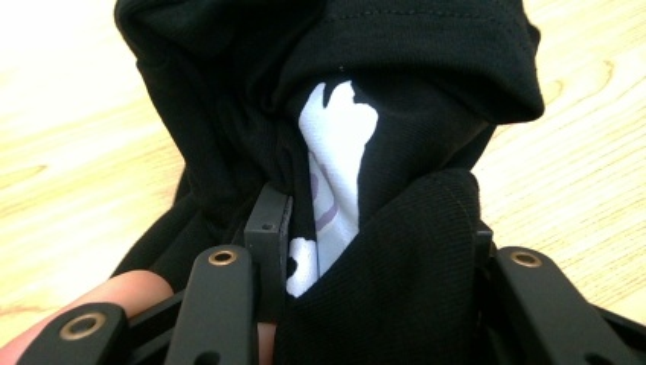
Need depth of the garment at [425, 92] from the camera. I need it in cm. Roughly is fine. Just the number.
7
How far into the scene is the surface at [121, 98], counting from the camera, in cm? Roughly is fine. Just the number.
16
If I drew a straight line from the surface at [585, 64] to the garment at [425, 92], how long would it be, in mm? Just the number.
168
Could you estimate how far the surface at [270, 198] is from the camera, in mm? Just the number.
87
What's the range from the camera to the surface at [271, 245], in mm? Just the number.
74
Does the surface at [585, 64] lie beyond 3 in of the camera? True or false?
true
